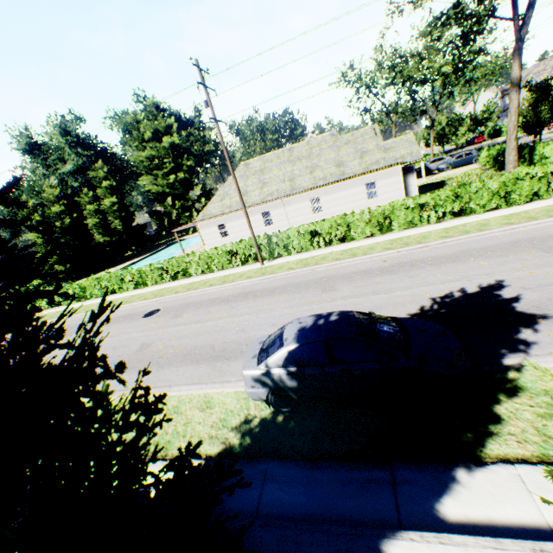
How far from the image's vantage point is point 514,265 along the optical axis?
9555mm

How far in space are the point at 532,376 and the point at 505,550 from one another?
378 centimetres

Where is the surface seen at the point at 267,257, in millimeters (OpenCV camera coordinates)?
(-623, -1335, 18984)

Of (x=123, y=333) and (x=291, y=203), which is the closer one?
(x=123, y=333)

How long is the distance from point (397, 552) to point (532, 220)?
14859mm

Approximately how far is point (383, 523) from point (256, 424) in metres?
3.06

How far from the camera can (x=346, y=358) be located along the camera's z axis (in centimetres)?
573

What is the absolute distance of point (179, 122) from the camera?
75062 mm

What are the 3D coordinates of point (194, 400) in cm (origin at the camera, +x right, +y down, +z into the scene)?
(-227, 345, 769)

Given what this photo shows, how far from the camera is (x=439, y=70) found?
33.8 metres

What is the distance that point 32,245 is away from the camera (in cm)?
207

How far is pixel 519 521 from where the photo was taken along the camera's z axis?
3594 mm

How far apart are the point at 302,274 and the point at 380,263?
13.1ft

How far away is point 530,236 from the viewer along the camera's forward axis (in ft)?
37.1

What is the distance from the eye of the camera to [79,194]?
188 ft

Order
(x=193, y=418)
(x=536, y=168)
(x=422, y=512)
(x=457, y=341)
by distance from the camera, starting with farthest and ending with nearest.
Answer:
(x=536, y=168), (x=193, y=418), (x=457, y=341), (x=422, y=512)

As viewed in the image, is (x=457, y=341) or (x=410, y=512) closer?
(x=410, y=512)

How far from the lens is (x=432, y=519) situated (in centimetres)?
386

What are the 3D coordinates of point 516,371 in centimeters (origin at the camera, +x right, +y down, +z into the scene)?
(488, 193, 563)

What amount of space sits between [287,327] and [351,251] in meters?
10.1

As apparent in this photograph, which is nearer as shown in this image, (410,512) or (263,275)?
(410,512)

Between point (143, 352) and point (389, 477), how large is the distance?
10.4 m

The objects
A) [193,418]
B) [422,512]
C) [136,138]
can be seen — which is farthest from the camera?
[136,138]
